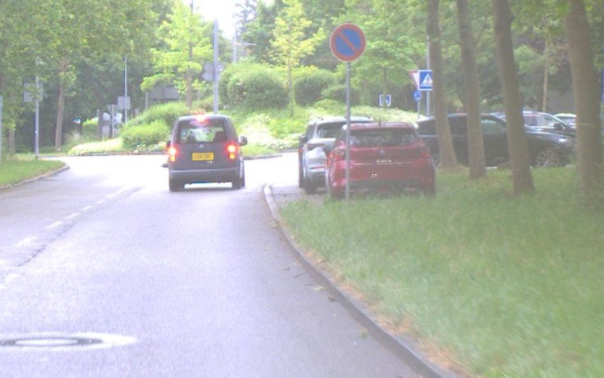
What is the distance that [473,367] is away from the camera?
46.6ft

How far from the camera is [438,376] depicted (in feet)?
48.5

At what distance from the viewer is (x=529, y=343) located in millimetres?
14993

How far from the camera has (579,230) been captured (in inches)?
983

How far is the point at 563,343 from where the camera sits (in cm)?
1378

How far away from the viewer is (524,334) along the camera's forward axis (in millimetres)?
14889

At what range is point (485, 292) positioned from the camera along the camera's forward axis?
18332 mm

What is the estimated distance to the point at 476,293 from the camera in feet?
59.9

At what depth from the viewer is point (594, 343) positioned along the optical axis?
14.5 meters
